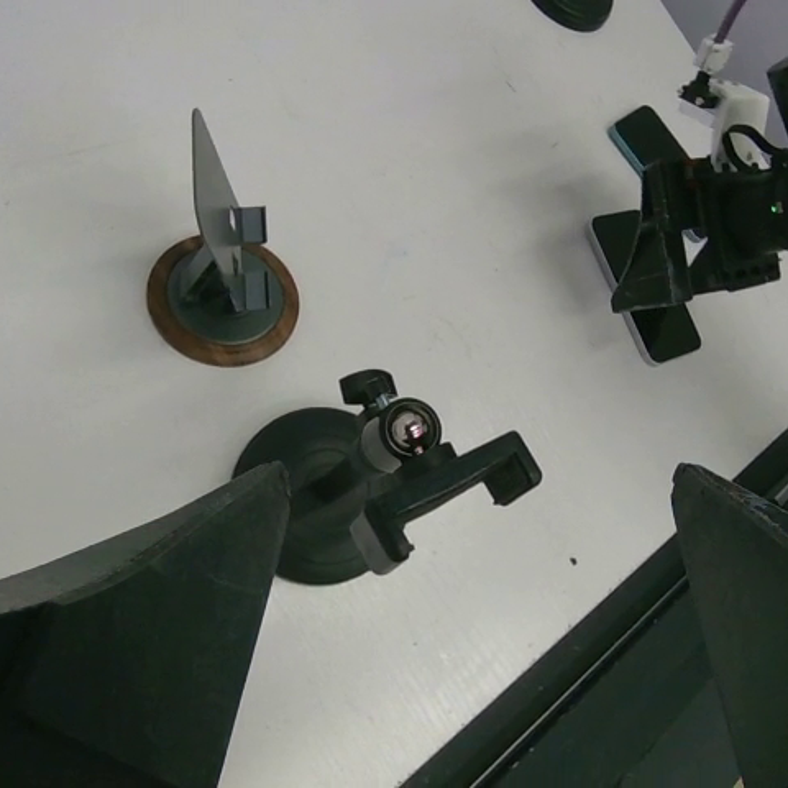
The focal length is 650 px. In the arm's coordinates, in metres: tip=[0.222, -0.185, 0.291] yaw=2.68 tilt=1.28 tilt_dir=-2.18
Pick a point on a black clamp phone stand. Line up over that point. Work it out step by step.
Black clamp phone stand: pixel (407, 476)
Spot straight below the gripper: (366, 536)
Offset right in the picture ≈ 0.015 m
Offset up in the picture ≈ 0.024 m
Picture right, in the arm's axes = (cos(yaw), sin(yaw)) = (cos(2.68), sin(2.68)) = (-0.895, 0.445)
Picture up, in the arm's axes = (-sin(yaw), cos(yaw)) = (-0.445, -0.895)
Move = offset right * picture right + offset up * picture up = 0.015 * (-0.895, 0.445) + 0.024 * (-0.445, -0.895) = (-0.024, -0.015) m
New position = tip + move = (0.222, -0.185) + (-0.024, -0.015) = (0.198, -0.200) m
Length of the move = sqrt((-0.024)^2 + (-0.015)^2) = 0.028 m
Lined up before the move (within 0.02 m)? 0.028 >= 0.02, so no
